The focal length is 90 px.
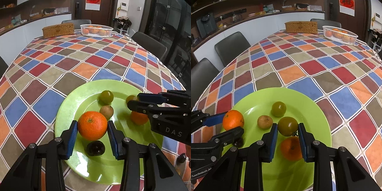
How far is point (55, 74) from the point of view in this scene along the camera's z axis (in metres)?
0.253

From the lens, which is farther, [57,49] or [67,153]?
[57,49]

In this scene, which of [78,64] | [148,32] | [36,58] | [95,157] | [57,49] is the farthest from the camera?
[148,32]

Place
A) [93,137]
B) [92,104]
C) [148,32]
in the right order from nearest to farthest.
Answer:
[93,137] < [92,104] < [148,32]

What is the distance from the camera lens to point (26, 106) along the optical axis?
173mm

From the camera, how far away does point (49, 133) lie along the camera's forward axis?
5.72 inches

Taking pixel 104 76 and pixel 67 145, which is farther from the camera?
pixel 104 76

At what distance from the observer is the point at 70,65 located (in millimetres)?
287

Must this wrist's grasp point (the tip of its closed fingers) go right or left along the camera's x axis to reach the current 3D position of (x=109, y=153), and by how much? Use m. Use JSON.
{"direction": "right", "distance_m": 0.030}

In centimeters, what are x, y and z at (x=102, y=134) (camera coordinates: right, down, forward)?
(0.9, 4.7, 10.4)

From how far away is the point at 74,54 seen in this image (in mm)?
342

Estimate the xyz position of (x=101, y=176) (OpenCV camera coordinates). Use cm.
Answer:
(1.0, 12.0, 9.5)

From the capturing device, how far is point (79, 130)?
10.6 cm

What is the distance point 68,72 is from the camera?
0.259 metres

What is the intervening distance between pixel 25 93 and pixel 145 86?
364 millimetres

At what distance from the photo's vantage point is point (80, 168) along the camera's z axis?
0.099 metres

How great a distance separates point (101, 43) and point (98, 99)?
409 millimetres

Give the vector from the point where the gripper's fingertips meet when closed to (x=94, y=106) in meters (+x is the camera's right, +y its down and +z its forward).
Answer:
(0.002, -0.018, 0.057)

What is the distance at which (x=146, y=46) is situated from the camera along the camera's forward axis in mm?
538

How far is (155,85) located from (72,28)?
69.3cm

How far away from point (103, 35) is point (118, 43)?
15.3 cm

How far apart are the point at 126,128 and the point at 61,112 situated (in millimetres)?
128

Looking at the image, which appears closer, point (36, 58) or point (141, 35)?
point (36, 58)

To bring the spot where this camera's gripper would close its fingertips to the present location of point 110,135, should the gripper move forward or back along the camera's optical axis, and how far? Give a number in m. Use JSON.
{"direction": "back", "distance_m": 0.033}

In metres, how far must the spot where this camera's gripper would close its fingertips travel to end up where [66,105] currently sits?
0.067

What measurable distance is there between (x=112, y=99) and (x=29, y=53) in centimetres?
51.4

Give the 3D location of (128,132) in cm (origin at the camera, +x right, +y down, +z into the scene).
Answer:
(6.5, 7.1, 15.9)
